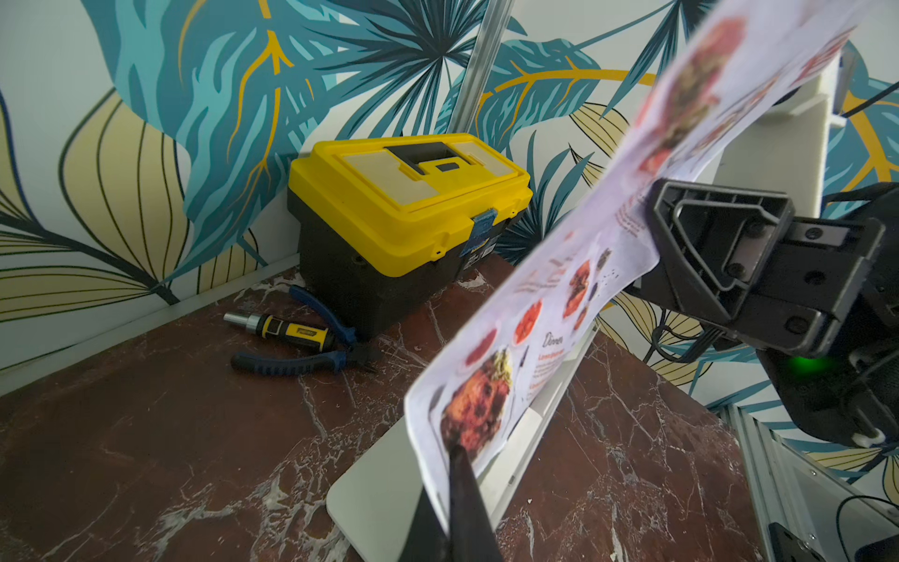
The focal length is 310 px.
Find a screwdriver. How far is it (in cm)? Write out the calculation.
Pixel: (301, 334)
Edges: (224, 316), (333, 342)
Size in the image = √((333 - 224)² + (342 - 316)²) = 112 px
Actual size ≈ 12.0 cm
Distance from the camera = focal length × actual size / size in the image = 310 × 12.0 / 112 = 33.2 cm
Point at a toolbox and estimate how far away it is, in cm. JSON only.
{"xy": [404, 207], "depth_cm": 31.5}
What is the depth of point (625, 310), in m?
0.649
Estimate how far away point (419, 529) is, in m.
0.065
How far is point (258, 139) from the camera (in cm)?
35.1
